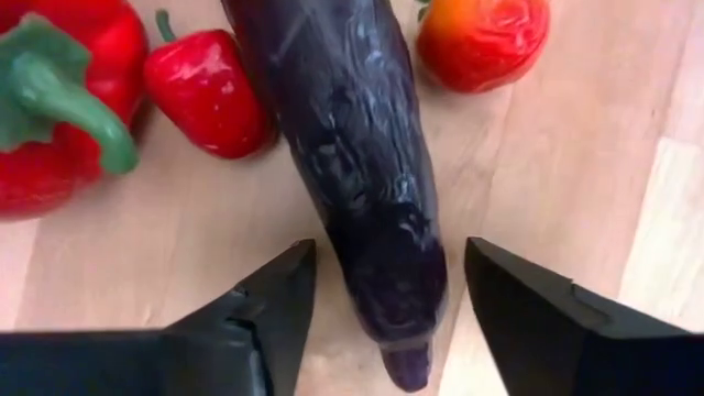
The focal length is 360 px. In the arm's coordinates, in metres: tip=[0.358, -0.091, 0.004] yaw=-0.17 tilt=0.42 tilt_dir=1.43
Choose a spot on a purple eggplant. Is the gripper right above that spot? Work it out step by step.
Purple eggplant: pixel (356, 154)
Where the gripper would land: (386, 258)
Offset right in the picture ≈ -0.010 m
Offset up in the picture ≈ 0.027 m
Picture right, in the arm's axes = (cos(yaw), sin(yaw)) = (cos(-0.17), sin(-0.17)) = (0.986, -0.169)
Picture up, in the arm's axes = (-sin(yaw), cos(yaw)) = (0.169, 0.986)
Move = offset right × picture right + offset up × picture up = -0.010 × (0.986, -0.169) + 0.027 × (0.169, 0.986) = (-0.005, 0.028) m
Goal = tip + move = (0.358, -0.091) + (-0.005, 0.028) = (0.353, -0.063) m
Distance to move = √((-0.005)² + 0.028²) = 0.028 m
Lined up (within 0.02 m)? 0.028 ≥ 0.02, so no
